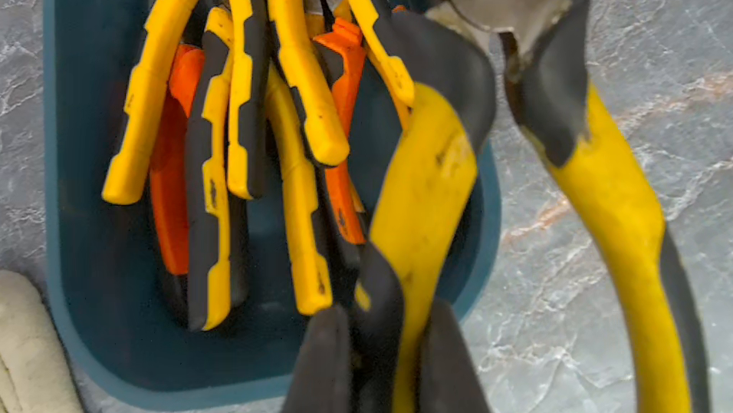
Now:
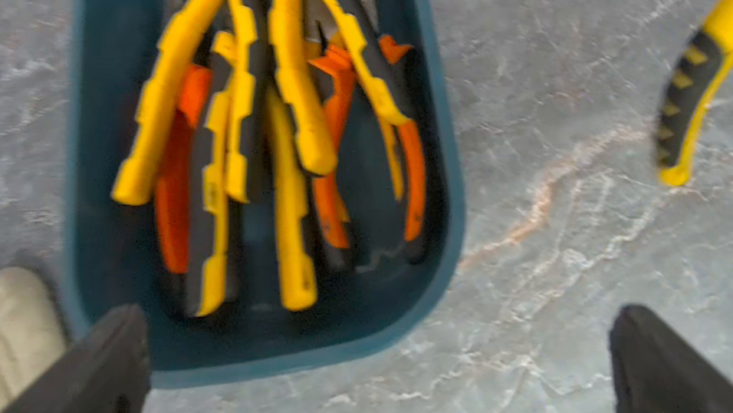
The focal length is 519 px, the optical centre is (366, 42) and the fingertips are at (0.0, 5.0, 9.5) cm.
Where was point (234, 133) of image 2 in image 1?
[234, 122]
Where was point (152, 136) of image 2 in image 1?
[143, 127]
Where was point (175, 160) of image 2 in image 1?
[170, 152]
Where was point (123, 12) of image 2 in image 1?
out of view
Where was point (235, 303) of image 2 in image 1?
[244, 304]
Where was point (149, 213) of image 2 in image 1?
[144, 210]
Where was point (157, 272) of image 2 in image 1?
[156, 273]
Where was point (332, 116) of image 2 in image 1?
[342, 99]
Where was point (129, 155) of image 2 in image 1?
[118, 150]
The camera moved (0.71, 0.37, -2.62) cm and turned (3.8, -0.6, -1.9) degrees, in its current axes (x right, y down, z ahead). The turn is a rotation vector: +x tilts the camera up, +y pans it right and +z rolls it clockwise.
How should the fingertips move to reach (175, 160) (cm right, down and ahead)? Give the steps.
Match in image 1: (170, 152)
Lens distortion: small, but non-square pixels can throw off triangulation
Depth by eye ~ 26.3 cm
Right of the camera ~ -9.7 cm
Down from the camera ~ 5.6 cm
Offset = (right, down, depth) - fingertips = (-9.7, 5.6, 26.3) - (0.0, 5.0, 9.5) = (-9.7, 0.6, 16.8) cm
Is that point where the fingertips would close? no
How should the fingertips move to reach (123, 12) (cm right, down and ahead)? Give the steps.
Match in image 1: out of view, so can't triangulate
Depth by eye ~ 27.7 cm
Right of the camera = (x - centre x) * depth / focal length = (123 - 366) * 27.7 / 519 = -13.0 cm
Down from the camera = (y - centre y) * depth / focal length = (12 - 42) * 27.7 / 519 = -1.6 cm
Offset = (right, down, depth) - fingertips = (-13.0, -1.6, 27.7) - (0.0, 5.0, 9.5) = (-13.0, -6.6, 18.2) cm
Is that point where the fingertips would close? no
